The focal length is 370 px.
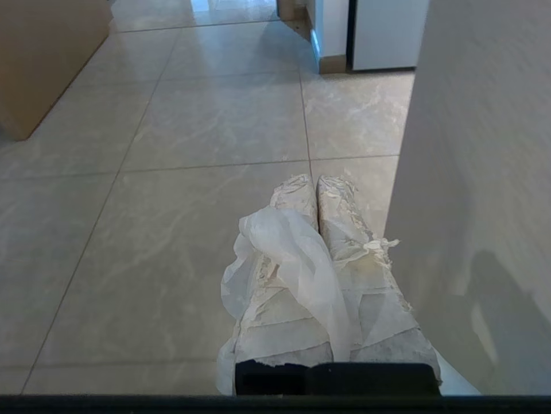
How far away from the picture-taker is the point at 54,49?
1.566 metres

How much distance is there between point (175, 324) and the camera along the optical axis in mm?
812

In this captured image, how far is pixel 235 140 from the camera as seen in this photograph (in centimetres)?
127.8

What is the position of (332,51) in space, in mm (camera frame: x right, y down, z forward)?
(230, -636, 1510)

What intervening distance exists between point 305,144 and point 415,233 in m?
0.864

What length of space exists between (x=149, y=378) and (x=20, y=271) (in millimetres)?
485

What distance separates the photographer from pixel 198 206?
1.066 m

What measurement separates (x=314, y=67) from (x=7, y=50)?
3.785ft

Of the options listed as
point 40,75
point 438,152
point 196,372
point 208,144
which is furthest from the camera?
point 40,75

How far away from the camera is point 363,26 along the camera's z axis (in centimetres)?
140.0

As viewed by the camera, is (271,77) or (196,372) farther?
(271,77)

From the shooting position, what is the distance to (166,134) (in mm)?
1330

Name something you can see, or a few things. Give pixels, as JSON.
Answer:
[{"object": "speckled grey panel", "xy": [532, 173]}, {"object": "bag", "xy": [292, 259]}]

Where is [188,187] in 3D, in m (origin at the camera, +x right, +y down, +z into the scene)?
(-0.265, -0.060, 1.126)

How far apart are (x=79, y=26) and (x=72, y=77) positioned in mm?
291

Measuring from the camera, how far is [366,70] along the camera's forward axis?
61.27 inches

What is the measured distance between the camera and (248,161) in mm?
1190

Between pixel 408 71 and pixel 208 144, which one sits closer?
pixel 208 144
